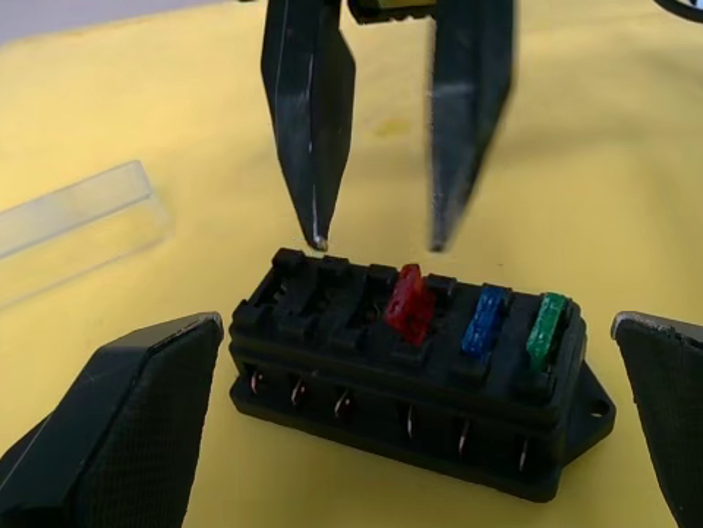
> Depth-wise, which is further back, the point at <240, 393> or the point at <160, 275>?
The point at <160, 275>
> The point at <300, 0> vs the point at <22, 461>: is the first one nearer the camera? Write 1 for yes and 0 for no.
0
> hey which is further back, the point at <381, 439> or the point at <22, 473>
The point at <381, 439>
